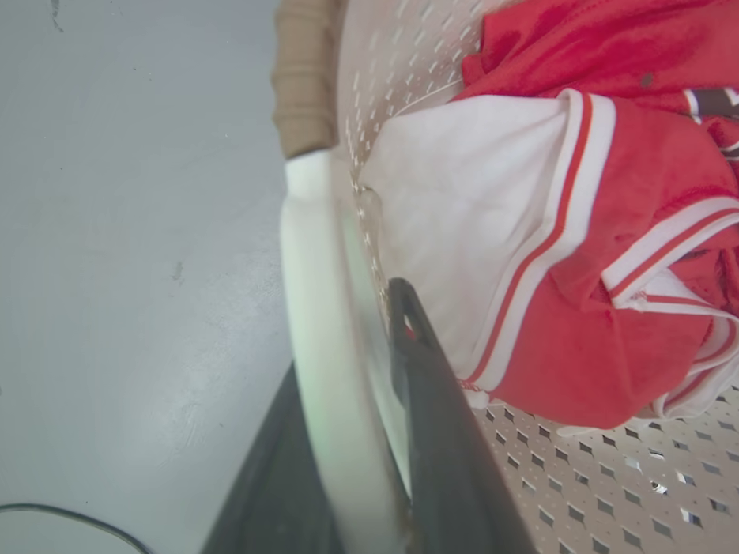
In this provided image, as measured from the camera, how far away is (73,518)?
0.415 metres

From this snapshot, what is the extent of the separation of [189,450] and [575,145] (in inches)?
17.68

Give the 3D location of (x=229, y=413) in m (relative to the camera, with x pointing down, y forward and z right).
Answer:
(0.148, 0.426, -0.151)

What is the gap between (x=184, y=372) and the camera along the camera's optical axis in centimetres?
43.3

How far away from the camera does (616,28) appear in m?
0.180

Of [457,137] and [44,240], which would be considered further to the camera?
[44,240]

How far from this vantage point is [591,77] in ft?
0.615

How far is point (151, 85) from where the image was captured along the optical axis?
0.384 m

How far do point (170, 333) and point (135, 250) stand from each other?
0.314 feet

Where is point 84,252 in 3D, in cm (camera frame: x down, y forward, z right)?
(-2.6, 40.9, -30.0)

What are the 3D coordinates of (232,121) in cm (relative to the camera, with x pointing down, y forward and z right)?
(-15.9, 39.2, -13.9)

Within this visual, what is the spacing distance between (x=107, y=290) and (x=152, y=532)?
256 mm

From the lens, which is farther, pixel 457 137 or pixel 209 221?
pixel 209 221

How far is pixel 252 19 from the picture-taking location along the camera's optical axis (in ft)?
1.234

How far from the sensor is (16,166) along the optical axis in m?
0.392

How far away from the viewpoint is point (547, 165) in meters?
0.170

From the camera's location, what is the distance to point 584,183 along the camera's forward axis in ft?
0.559

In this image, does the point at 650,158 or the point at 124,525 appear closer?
the point at 650,158

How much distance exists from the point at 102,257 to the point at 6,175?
127 millimetres

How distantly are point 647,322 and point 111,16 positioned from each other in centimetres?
51.8

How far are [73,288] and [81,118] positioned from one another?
17.7cm
